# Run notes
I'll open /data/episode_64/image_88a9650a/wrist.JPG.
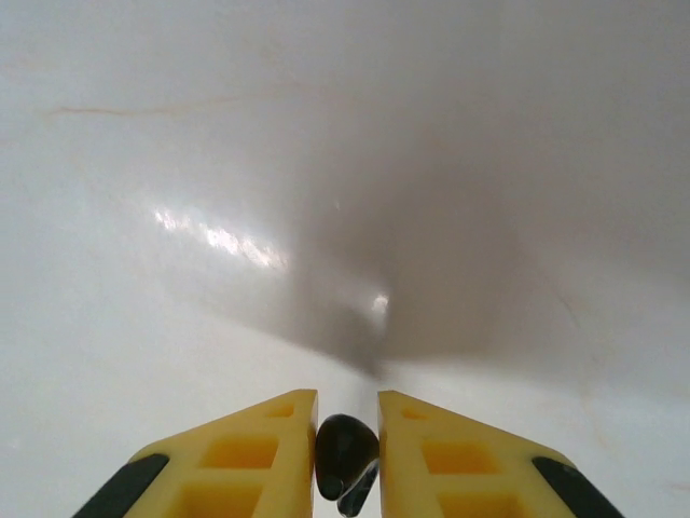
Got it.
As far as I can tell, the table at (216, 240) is 9.5 cm from the camera.
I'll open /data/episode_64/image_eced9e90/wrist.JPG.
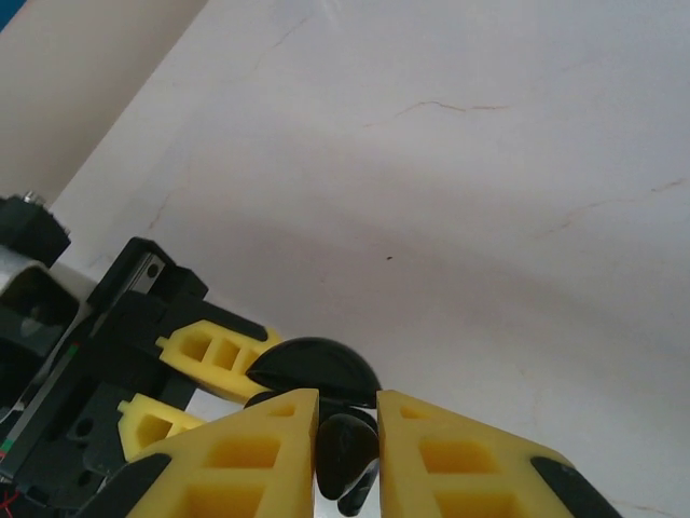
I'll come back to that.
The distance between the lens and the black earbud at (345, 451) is 8.5 cm.
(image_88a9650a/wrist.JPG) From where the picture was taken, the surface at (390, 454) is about 6.7 cm away.
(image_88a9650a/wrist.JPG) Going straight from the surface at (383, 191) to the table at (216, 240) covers 3.9 cm.
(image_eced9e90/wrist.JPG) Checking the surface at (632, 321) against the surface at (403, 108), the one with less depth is the surface at (632, 321).
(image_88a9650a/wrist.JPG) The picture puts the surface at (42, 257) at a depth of 10.4 cm.
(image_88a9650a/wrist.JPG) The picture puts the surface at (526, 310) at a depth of 9.2 cm.
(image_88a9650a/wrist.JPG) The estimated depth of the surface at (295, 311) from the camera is 10.0 cm.
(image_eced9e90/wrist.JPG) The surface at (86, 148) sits 60.7 cm from the camera.
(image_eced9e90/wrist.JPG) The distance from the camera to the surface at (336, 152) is 37.1 cm.
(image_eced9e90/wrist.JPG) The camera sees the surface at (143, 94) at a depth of 55.5 cm.
